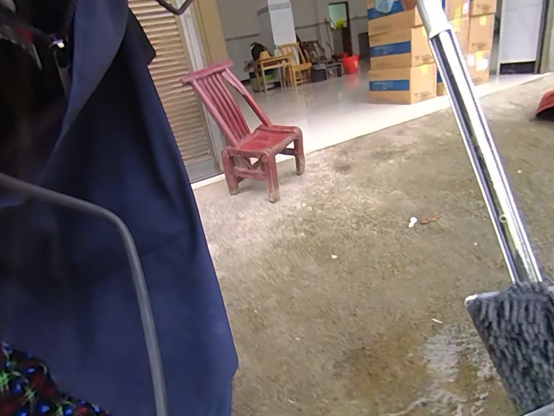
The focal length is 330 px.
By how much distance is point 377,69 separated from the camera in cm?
262.4

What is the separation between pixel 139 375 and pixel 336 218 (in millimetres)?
876

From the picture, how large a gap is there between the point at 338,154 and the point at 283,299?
3.146ft

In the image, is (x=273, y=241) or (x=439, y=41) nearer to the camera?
(x=439, y=41)

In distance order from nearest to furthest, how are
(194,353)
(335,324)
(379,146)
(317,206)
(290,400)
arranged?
(194,353) < (290,400) < (335,324) < (317,206) < (379,146)

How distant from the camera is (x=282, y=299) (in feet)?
3.011

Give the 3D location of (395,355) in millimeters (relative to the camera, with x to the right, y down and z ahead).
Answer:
(267, 332, 752)

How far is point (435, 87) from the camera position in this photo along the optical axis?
244.4cm

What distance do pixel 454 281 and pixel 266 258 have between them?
547 mm

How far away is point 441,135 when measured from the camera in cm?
177.8

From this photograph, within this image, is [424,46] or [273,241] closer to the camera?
[273,241]

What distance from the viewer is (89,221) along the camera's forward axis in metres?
0.377

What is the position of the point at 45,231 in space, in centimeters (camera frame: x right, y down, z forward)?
(-24.3, 2.5, 35.0)

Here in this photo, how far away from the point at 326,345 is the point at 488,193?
1.658 ft

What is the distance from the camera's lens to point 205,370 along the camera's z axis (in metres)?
0.459

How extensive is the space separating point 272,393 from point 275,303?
0.242 metres

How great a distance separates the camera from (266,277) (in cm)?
99.9

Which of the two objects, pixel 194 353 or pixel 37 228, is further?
pixel 194 353

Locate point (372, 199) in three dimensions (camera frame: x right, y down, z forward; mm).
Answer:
(377, -34, 1312)

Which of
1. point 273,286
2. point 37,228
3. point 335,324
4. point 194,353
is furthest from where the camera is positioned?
point 273,286

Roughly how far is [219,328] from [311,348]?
416 mm

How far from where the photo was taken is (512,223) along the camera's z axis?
1.527 feet

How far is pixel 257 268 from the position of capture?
40.74 inches
